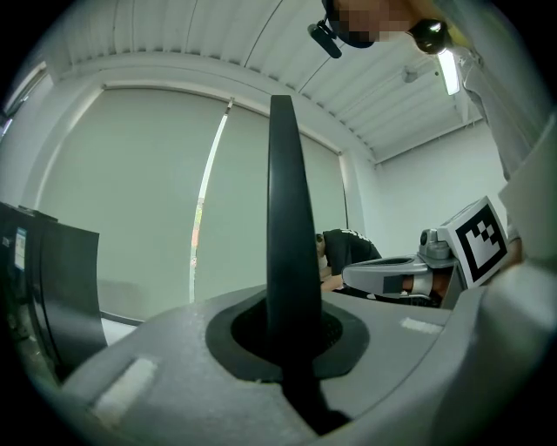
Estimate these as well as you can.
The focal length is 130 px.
Which is closest to the camera between point [374, 207] and point [189, 258]? -> Point [189, 258] is nearer.
how far away is point [209, 198] from the camera in this shot -> 2.9 ft.
Point [336, 148] and point [338, 225]: which of them is farther from the lens? -> That would be point [336, 148].
does the camera sit more than 10 ft from point [346, 124] -> no
Distance between point [346, 124] and point [388, 177] please -> They're about 4.2 ft apart.
Is point [388, 177] less than 3 ft out from the lens? -> no
